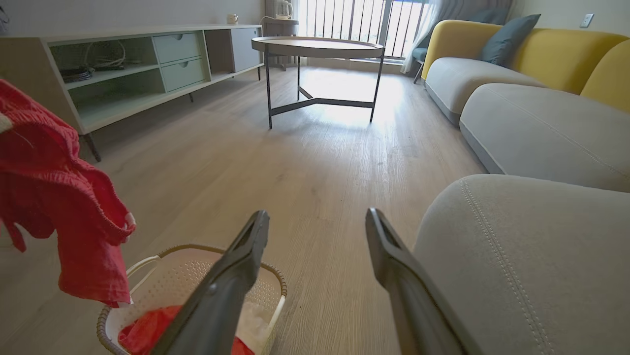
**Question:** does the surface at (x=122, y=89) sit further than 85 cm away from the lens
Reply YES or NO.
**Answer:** YES

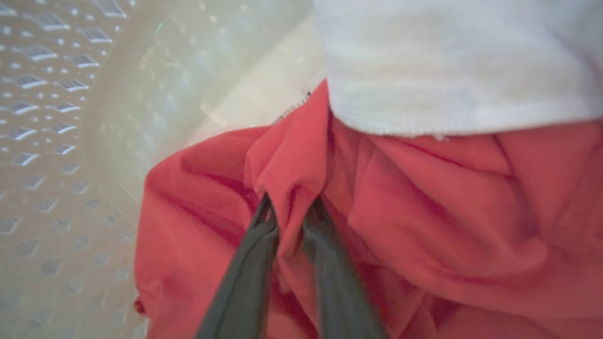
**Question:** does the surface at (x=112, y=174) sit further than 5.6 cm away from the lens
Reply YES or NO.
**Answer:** YES

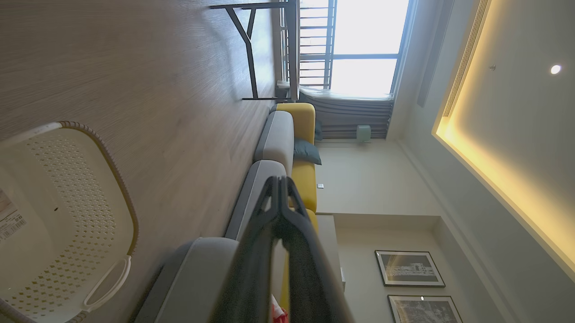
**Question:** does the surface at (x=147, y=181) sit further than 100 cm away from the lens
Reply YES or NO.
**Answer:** NO

